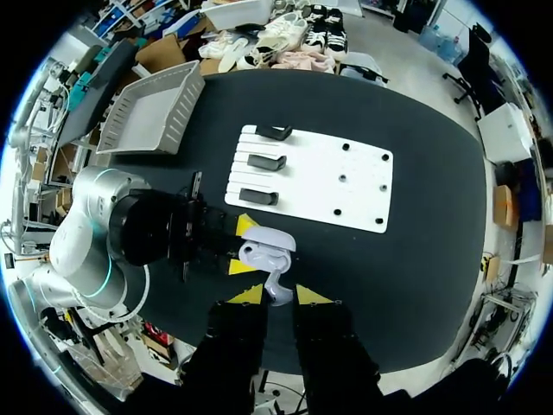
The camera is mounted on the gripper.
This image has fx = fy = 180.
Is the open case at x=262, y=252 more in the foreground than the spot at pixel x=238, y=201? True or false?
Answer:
true
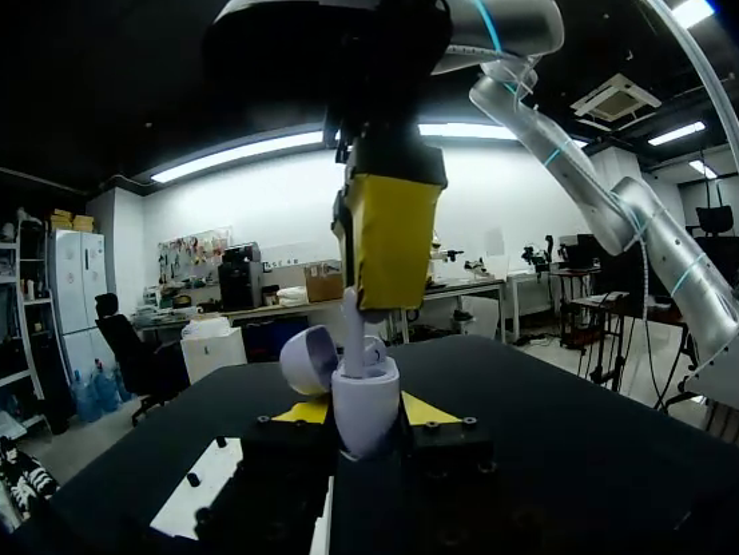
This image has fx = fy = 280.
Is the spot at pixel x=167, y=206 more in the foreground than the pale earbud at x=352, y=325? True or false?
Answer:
false
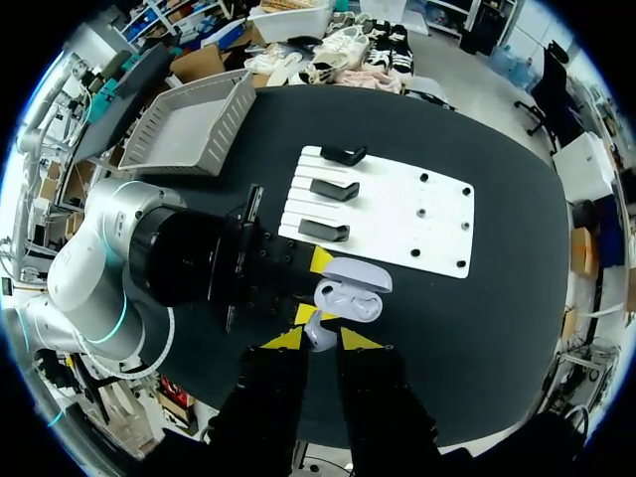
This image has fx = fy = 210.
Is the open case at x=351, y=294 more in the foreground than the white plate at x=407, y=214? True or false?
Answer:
true
